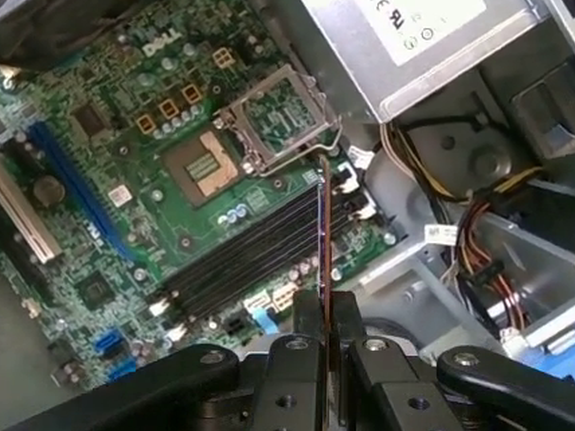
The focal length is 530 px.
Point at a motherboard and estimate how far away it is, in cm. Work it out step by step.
Location: (135, 183)
Opposite edges: (10, 282), (314, 87)
Size in the image = sqrt((314 - 10)^2 + (282 - 87)^2) = 361 px
Actual size ≈ 24.6 cm
Distance from the camera = focal length * actual size / size in the image = 530 * 24.6 / 361 = 36.1 cm
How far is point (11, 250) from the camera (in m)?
0.356
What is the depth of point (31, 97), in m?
0.353
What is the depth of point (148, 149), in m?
0.356
